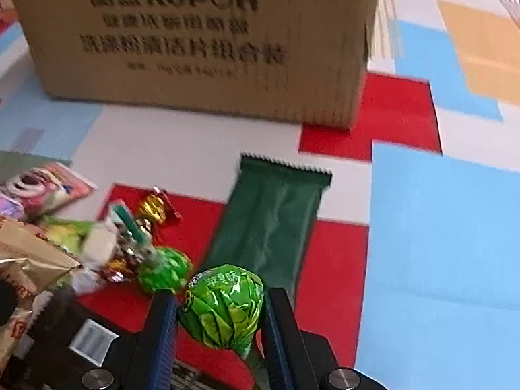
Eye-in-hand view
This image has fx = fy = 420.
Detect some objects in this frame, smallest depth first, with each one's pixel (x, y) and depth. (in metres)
- gold wrapped candy: [118, 270], 0.196 m
- dark green snack packet: [265, 228], 0.206 m
- gold wrapped candy: [155, 210], 0.218 m

